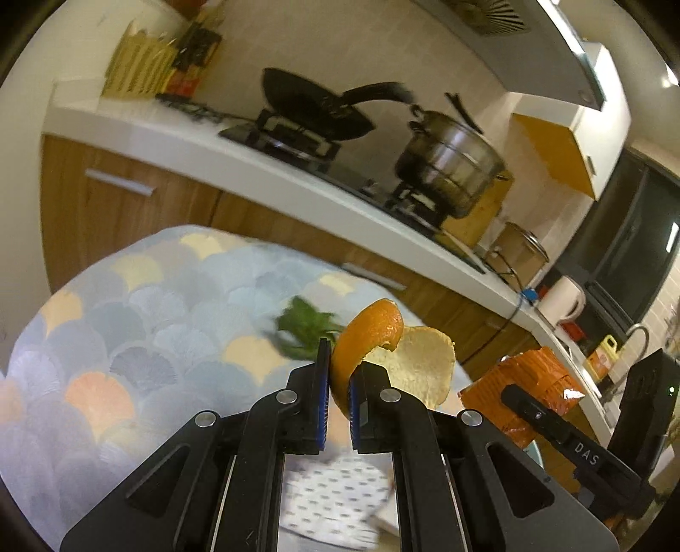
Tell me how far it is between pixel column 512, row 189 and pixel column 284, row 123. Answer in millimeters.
1149mm

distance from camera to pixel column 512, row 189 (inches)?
42.0in

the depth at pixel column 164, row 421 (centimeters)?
13.1cm

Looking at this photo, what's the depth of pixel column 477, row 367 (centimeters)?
86.4cm

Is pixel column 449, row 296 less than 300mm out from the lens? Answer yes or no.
no

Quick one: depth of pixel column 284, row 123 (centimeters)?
54.7cm

